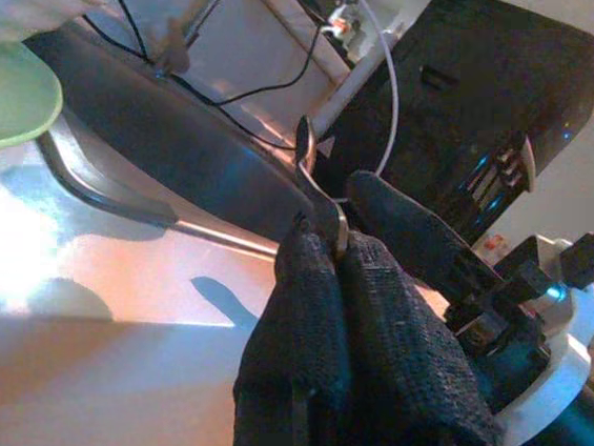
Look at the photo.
Measured from the camera, the farther of the point at (x=75, y=209) and the point at (x=114, y=336) is the point at (x=75, y=209).
Looking at the point at (x=118, y=284) and the point at (x=332, y=49), the one further back is the point at (x=332, y=49).
The depth of the point at (x=262, y=361) is 61 millimeters.
The point at (x=536, y=115) sits 641 millimeters from the camera.
The point at (x=54, y=188) is at a depth of 185 millimeters.
